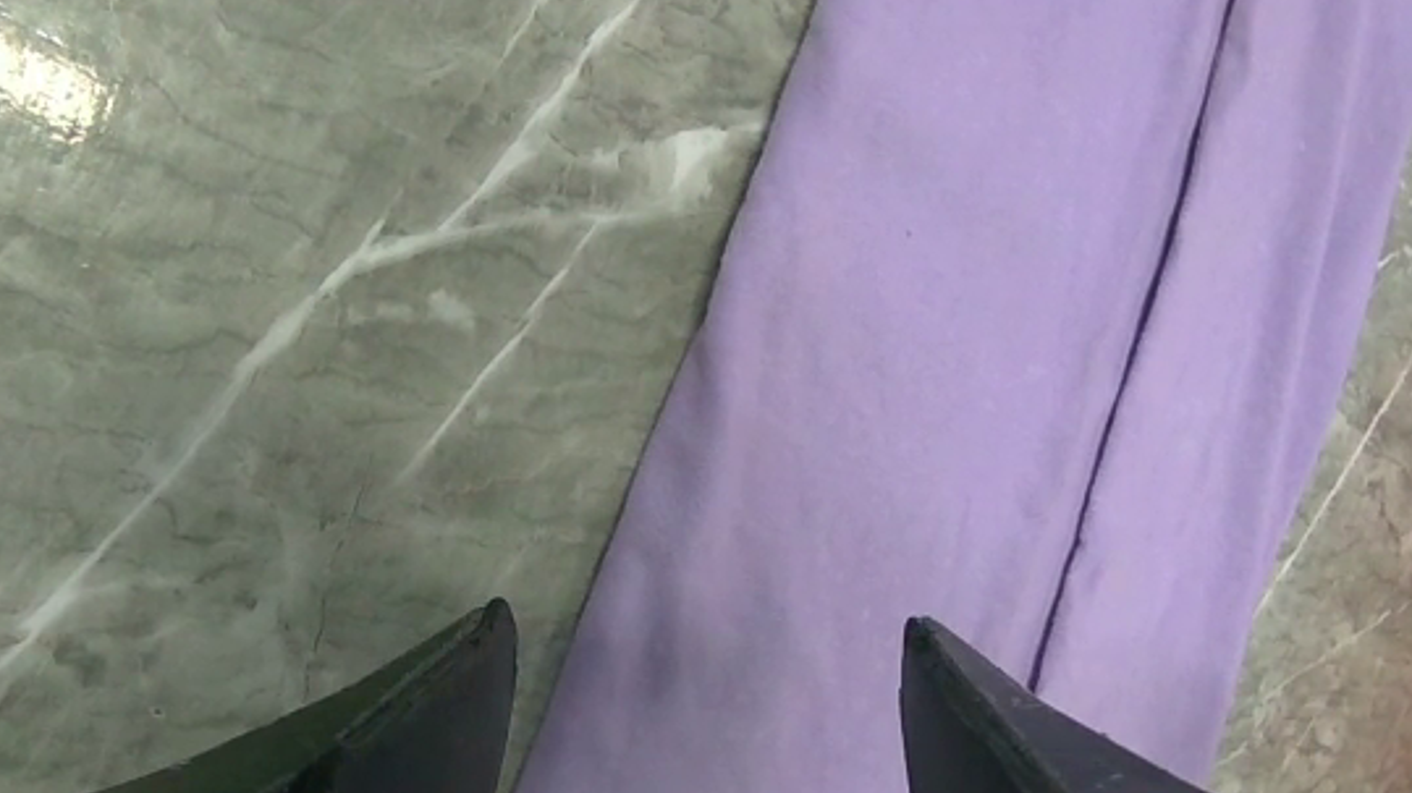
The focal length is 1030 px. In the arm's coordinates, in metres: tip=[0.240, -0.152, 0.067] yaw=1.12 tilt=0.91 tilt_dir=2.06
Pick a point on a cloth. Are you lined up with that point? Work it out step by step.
Cloth: pixel (1007, 378)
Spot straight below the gripper: (535, 562)
Error right in the picture ≈ 0.127 m
Error up in the picture ≈ 0.031 m
Picture right, in the arm's axes = (cos(yaw), sin(yaw)) = (cos(1.12), sin(1.12)) = (0.436, 0.900)
Picture up, in the arm's axes = (-sin(yaw), cos(yaw)) = (-0.900, 0.436)
Move = error right × picture right + error up × picture up = 0.127 × (0.436, 0.900) + 0.031 × (-0.900, 0.436) = (0.027, 0.128) m
Target = tip + move = (0.240, -0.152) + (0.027, 0.128) = (0.267, -0.024) m
Length of the move = √(0.027² + 0.128²) = 0.131 m
Lined up (within 0.02 m)? 0.131 ≥ 0.02, so no
